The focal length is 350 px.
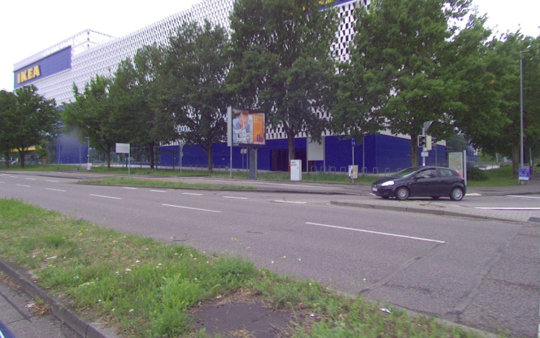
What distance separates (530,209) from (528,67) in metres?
22.4

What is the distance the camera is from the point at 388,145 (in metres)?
45.2

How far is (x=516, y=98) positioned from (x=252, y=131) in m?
22.7

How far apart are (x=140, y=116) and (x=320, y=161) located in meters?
26.2

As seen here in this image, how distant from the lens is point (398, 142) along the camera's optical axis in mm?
48645

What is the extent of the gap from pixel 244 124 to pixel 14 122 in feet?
190

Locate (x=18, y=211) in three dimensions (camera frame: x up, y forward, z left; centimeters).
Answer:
(-101, 886, 626)

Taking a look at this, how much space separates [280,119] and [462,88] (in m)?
13.2

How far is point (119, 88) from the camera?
45.0 meters

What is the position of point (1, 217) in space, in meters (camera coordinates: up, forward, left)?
(-1.07, 8.20, 6.15)

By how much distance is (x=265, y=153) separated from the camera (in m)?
51.6

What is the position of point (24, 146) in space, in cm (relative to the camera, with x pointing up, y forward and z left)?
(390, 6332, 4387)

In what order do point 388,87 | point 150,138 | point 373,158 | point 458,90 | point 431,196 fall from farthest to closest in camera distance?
1. point 150,138
2. point 373,158
3. point 388,87
4. point 458,90
5. point 431,196

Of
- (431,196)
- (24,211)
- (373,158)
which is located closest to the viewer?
(24,211)

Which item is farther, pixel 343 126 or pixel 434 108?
pixel 343 126

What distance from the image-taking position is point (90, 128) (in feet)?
165

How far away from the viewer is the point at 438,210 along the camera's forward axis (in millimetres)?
9581

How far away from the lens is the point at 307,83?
27.0 m

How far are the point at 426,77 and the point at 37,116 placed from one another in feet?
233

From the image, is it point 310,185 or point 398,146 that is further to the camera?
point 398,146

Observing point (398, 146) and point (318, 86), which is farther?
point (398, 146)

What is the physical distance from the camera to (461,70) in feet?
72.2

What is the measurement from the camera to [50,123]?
65.2 m
